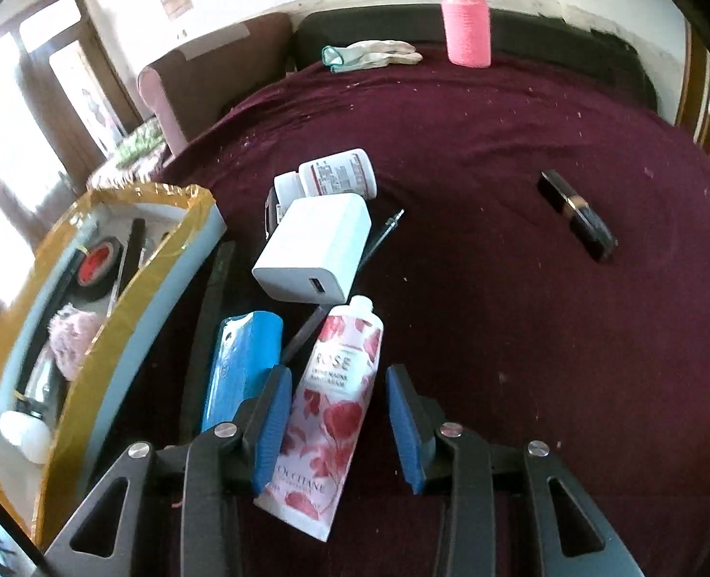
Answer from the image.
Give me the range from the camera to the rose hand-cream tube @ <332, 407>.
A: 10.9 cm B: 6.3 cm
A
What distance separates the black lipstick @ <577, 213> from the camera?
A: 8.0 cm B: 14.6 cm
B
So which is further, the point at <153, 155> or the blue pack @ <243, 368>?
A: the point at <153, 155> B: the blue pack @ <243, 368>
A
